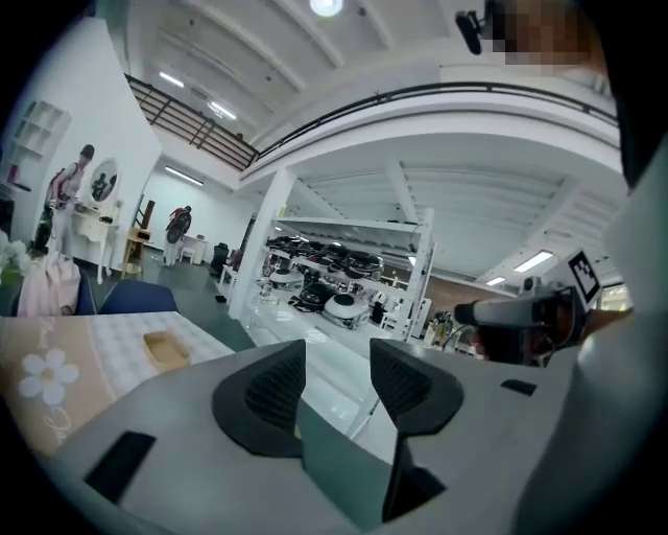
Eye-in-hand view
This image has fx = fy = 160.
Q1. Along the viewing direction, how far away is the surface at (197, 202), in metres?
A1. 3.540 m.

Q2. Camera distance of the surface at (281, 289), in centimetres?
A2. Approximately 174.7 cm.

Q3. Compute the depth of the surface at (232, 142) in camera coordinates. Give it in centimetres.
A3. About 302.1 cm from the camera.

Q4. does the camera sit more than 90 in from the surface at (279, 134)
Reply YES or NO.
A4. YES.

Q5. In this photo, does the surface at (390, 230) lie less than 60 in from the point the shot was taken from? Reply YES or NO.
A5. YES.

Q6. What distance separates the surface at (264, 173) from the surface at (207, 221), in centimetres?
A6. Best guess: 302.1 cm.

